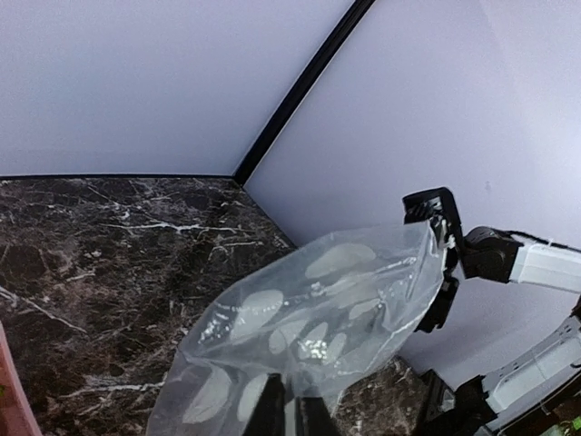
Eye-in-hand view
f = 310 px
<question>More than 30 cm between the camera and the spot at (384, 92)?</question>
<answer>Yep.</answer>
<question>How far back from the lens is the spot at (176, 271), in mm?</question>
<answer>Approximately 451 mm.</answer>
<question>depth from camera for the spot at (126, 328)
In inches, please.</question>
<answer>Close to 12.9 in.</answer>
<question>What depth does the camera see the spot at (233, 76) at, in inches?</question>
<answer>I'd say 23.6 in.</answer>
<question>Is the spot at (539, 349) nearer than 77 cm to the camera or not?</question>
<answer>Yep.</answer>
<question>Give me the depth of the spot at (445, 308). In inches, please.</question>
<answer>Its depth is about 12.1 in.</answer>
